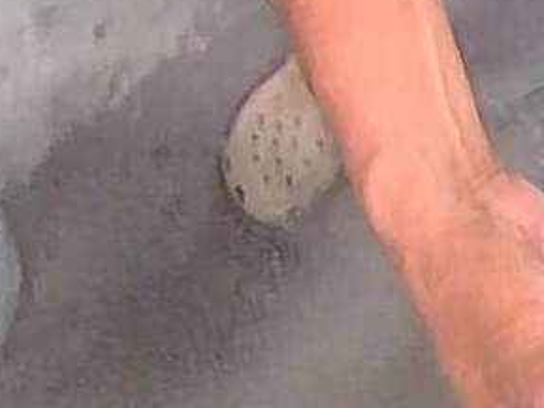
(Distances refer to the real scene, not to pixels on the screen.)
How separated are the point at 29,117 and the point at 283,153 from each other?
0.968 feet

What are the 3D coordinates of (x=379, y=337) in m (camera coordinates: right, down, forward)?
(0.110, 0.138, 1.192)

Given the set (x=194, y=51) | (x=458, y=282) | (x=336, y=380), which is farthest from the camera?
(x=194, y=51)

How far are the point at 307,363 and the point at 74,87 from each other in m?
0.402

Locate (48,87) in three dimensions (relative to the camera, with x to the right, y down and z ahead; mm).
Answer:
(-251, -131, 1286)

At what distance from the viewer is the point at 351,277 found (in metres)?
1.208

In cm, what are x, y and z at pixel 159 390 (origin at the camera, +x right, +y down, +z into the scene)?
(-11.6, 19.1, 117.7)

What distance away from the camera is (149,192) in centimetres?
123.8

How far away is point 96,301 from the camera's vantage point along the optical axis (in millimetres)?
1205

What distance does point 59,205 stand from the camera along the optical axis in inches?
48.59

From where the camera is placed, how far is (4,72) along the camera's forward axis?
129.4cm

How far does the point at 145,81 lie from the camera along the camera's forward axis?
1.279 meters

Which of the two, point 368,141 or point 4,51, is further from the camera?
point 4,51

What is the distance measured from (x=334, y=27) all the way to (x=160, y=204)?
0.825m

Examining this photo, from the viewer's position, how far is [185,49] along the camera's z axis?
4.251 ft

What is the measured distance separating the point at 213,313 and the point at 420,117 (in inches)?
31.45

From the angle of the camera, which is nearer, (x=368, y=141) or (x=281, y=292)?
(x=368, y=141)

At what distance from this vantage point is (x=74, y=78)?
1.283 metres

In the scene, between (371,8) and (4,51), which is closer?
(371,8)

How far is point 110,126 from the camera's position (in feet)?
4.126

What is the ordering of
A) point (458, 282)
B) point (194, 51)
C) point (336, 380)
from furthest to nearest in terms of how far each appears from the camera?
point (194, 51)
point (336, 380)
point (458, 282)

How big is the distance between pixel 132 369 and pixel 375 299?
0.858 ft

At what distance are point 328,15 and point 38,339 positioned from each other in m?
0.836
